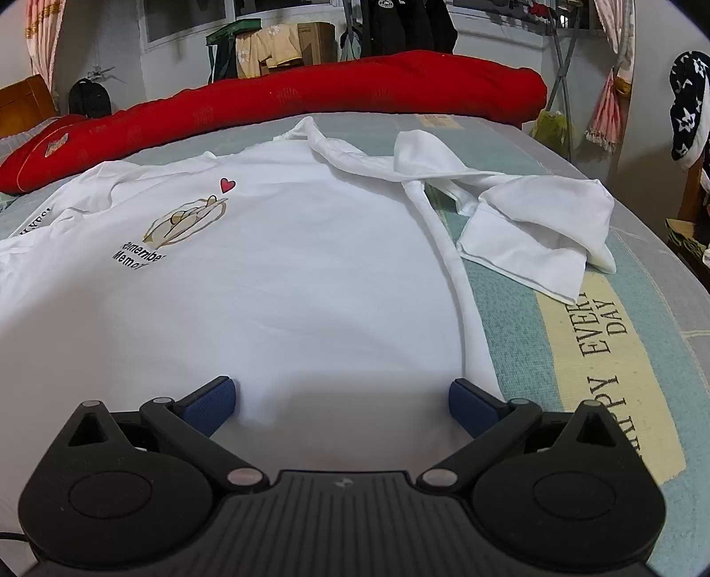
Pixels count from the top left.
If you measured straight from the point at x=349, y=63 to the point at x=315, y=99 with a ruler, what would you get? -> 16.1cm.
What distance separates the point at x=600, y=249 from the camera? -> 17.8cm.
Need the farther of the point at x=354, y=395 and the point at x=315, y=99 from the camera. -> The point at x=315, y=99.
